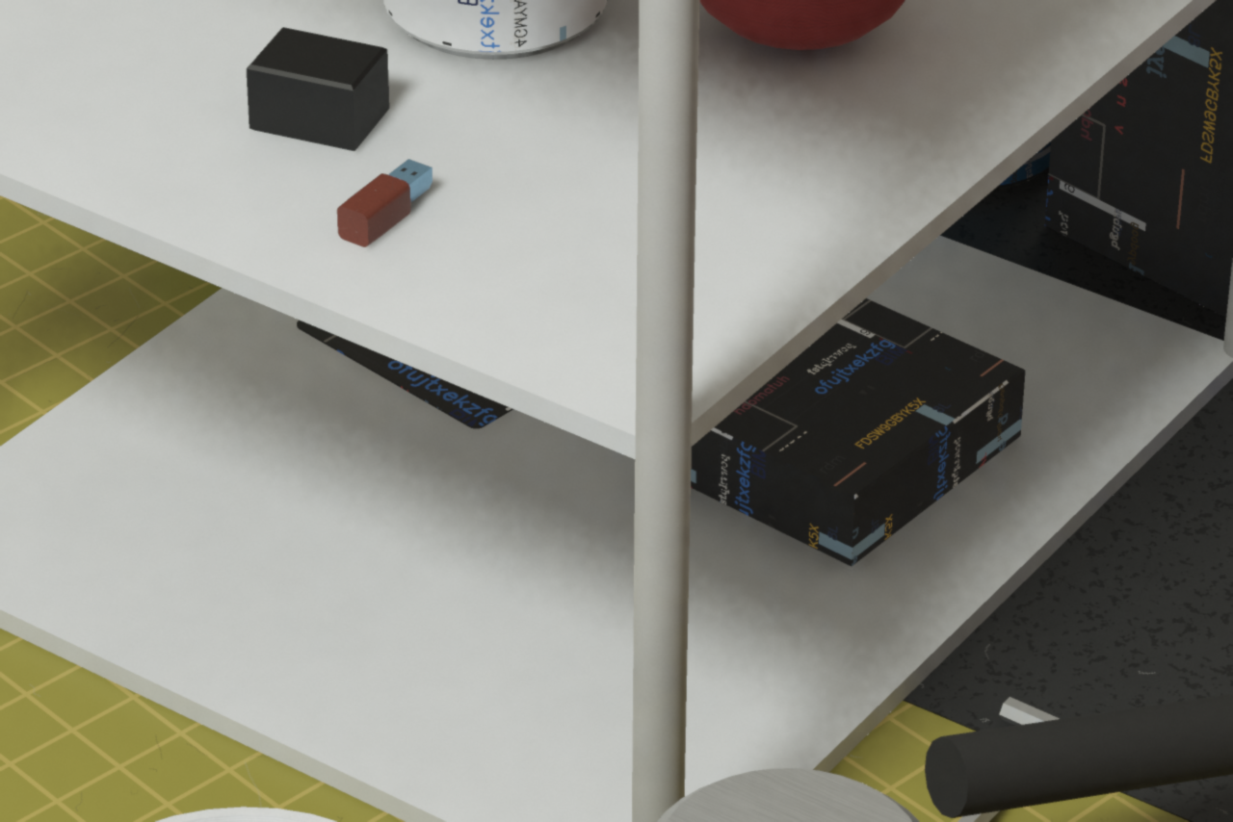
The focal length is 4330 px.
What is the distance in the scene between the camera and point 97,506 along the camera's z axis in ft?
4.413

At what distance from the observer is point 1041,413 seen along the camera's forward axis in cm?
138.8

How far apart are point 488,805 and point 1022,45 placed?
270mm

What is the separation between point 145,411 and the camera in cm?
138.7

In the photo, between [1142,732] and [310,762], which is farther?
[310,762]

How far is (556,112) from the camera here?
122.9 cm

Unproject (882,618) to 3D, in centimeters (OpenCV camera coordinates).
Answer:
(8.0, 6.2, 130.1)

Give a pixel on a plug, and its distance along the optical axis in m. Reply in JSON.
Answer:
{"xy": [382, 203], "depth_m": 1.170}

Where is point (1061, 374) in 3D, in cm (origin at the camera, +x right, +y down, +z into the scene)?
(14.4, -1.2, 140.6)

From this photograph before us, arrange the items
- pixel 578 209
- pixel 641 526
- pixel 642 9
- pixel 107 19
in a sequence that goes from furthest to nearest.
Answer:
pixel 107 19 > pixel 578 209 > pixel 641 526 > pixel 642 9

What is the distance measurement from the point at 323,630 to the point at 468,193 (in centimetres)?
16.8

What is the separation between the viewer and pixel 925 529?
1.338m

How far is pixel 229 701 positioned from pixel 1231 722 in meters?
0.294

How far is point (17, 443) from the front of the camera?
1.372 m

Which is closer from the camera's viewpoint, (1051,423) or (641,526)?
(641,526)

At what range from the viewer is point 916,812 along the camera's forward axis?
124.1 centimetres

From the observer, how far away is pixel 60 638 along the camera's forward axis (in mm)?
1292

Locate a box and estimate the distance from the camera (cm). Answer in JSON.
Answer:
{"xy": [861, 432], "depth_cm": 133.3}

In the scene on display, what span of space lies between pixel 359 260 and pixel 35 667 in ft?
0.661
